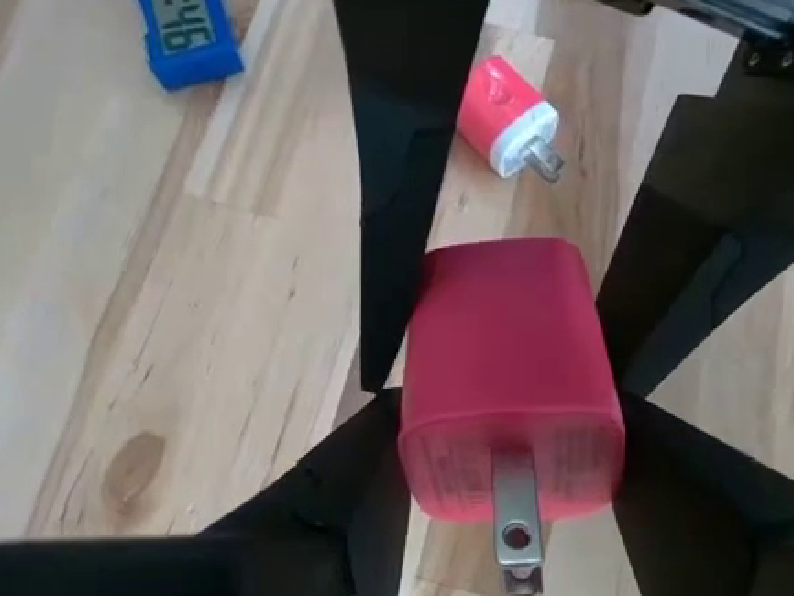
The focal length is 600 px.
Does the distance from the fingertips to the metal prong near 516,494, in a straight line, come to more than 4 cm?

no

What should the robot do to move the metal prong near 516,494 to where the pink plug block near 508,375 is? Give the distances along the camera's left/right, up/down and forward/back. Give it in centimeters.

0.1 to the left, 1.6 up, 0.1 forward

